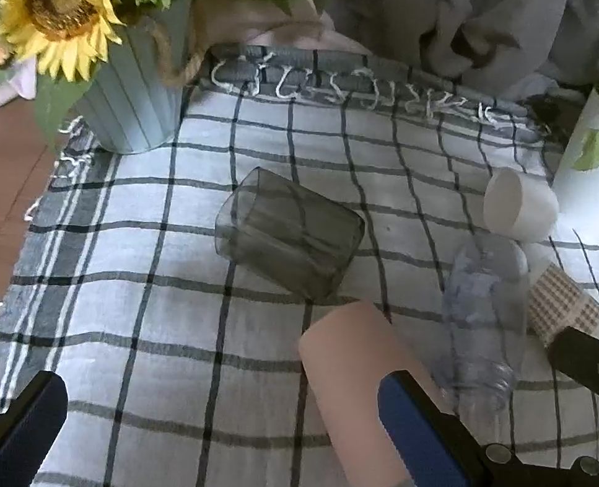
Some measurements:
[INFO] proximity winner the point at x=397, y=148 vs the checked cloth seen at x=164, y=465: The checked cloth seen at x=164, y=465.
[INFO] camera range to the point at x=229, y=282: 28.7 cm.
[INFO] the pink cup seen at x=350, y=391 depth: 19.7 cm.
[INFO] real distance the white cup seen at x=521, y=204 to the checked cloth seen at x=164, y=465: 35.8 cm.
